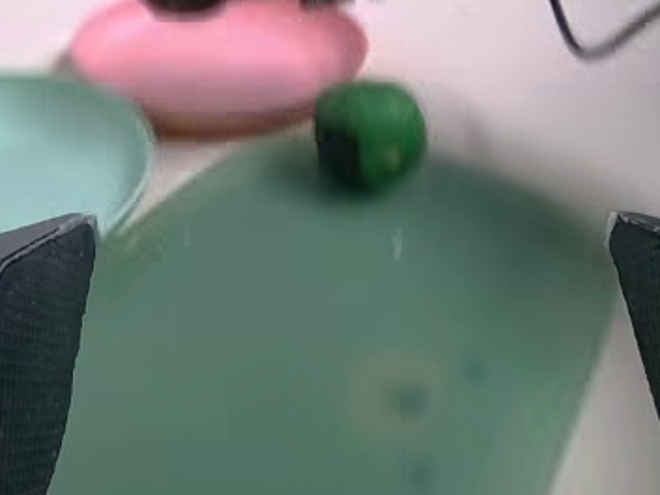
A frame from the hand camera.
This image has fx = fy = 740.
How far is pixel (116, 208) from me, looking through this camera in inches? Don't use digits.

Fourteen inches

Camera-to-pixel (208, 204) range in inches? Don't use digits.

Fourteen inches

In this image, which is closer: pixel (631, 249) or pixel (23, 109)?

Pixel (631, 249)

